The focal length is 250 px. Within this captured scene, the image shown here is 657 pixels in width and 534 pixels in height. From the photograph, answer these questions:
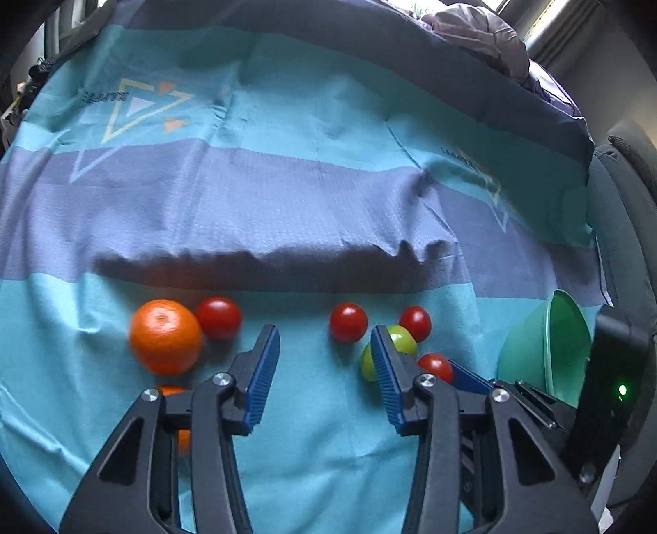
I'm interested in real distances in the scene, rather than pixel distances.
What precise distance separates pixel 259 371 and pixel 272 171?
0.194 m

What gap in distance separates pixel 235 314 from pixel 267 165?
0.150 metres

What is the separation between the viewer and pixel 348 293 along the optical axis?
19.0 centimetres

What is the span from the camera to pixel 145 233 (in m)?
0.135

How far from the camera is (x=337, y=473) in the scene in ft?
0.418

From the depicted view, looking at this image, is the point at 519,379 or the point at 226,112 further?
the point at 226,112

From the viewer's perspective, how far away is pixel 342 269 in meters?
0.178

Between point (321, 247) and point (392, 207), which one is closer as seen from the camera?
point (321, 247)

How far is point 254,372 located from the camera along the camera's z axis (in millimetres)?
77

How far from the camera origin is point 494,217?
0.340m

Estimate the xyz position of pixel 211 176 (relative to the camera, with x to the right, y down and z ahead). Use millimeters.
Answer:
(-102, -80, 189)

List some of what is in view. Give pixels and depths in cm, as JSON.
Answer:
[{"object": "orange", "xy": [166, 337], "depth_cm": 10.8}]

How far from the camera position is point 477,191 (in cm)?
35.2

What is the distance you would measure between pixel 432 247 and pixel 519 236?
304 millimetres

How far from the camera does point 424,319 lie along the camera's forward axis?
0.180m

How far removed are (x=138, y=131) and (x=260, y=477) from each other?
34.1 centimetres

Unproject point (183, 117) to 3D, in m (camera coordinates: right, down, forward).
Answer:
(-0.170, -0.177, 0.218)
